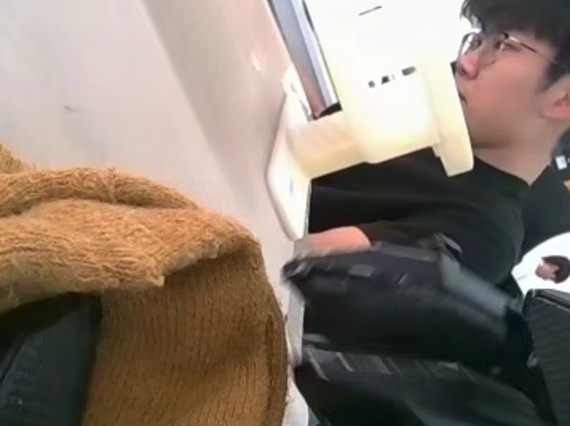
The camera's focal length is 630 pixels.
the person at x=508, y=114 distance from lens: 91.9 centimeters.
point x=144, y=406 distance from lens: 10.1 centimeters.
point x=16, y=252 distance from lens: 6.8 centimeters.
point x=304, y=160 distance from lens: 44.1 centimeters.
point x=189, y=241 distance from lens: 8.8 centimeters.
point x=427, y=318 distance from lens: 12.8 centimeters.
